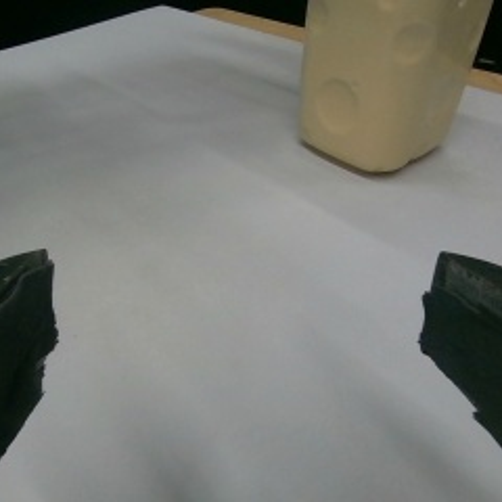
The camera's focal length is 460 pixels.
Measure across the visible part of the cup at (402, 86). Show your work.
Physical size: about 9.8 cm
Endpoints: (302, 86), (465, 86)
Apparent size = 465 - 302 = 163 px
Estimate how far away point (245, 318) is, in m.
0.213
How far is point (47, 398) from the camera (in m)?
0.189
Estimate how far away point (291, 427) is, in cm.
17.2
